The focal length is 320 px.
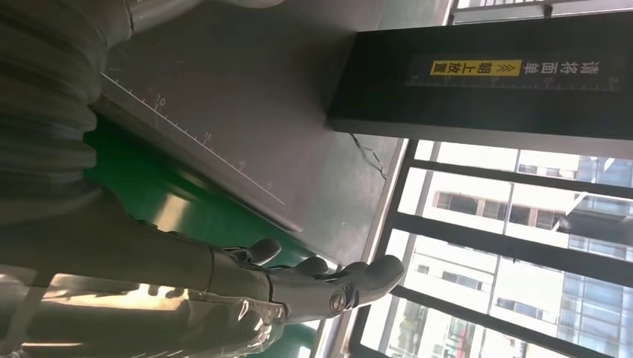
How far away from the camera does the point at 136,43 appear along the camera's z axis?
18.4cm
